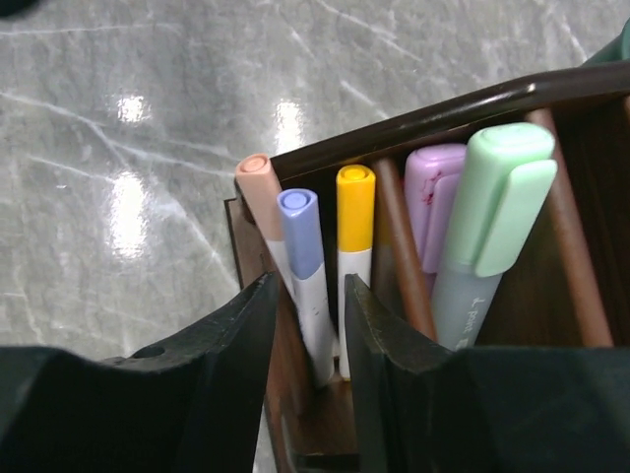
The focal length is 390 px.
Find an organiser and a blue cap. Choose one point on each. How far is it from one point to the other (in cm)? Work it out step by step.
Organiser: pixel (563, 296), depth ~ 11.2 cm
Blue cap: pixel (298, 206), depth ~ 11.6 cm
Gap in the image plane ~ 8.2 cm
Depth gap = 11.6 - 11.2 = 0.4 cm
Straight-line distance = sqrt(gap in the image plane**2 + depth gap**2) = sqrt(8.2**2 + 0.4**2) = 8.2 cm
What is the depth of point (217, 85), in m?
0.232
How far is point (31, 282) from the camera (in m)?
0.204
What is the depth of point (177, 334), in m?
0.089
